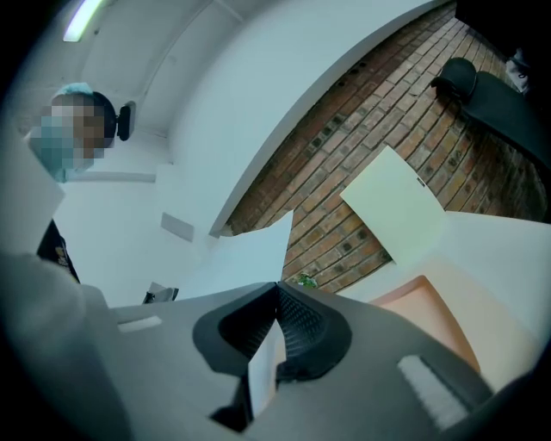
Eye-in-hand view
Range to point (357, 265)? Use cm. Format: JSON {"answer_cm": 46.2}
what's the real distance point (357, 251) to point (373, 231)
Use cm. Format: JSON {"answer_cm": 12.6}
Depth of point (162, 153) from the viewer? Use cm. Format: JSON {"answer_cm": 101.4}
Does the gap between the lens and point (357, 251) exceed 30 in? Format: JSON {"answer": false}
